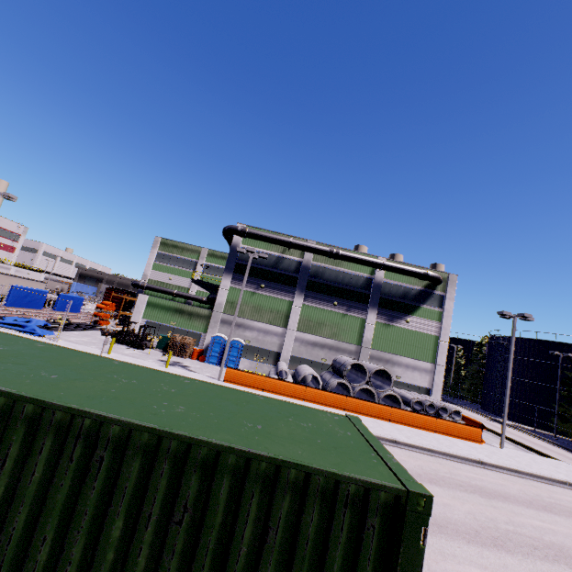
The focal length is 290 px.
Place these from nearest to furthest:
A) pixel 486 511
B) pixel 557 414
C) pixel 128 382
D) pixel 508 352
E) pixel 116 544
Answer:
pixel 116 544
pixel 128 382
pixel 486 511
pixel 557 414
pixel 508 352

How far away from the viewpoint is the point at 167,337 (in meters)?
29.2

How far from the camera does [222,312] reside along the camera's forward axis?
31083 mm

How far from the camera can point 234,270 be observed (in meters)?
31.8

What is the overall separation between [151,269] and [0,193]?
25032mm

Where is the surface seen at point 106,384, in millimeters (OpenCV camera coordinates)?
(-1988, 1090, 3244)

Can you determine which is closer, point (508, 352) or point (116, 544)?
point (116, 544)

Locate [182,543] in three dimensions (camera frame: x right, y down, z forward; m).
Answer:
(-0.81, 2.02, 2.31)

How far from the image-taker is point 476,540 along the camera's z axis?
29.1ft

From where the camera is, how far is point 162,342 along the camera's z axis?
29.1m

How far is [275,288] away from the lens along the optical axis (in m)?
31.7

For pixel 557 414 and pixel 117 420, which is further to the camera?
pixel 557 414

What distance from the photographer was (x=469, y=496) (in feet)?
39.5

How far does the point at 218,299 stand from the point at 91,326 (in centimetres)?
1653

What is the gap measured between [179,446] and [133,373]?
199 cm

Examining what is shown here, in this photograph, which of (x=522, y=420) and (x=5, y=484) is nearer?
(x=5, y=484)

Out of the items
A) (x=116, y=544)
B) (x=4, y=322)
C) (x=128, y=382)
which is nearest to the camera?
(x=116, y=544)

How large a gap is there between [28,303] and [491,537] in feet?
117

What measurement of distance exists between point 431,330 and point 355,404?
1521 cm

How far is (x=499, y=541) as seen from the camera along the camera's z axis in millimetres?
9121

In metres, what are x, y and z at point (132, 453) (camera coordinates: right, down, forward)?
(-1.24, 1.35, 2.38)

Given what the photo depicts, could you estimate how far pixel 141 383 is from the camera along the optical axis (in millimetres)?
3617

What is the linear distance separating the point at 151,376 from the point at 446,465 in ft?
56.2
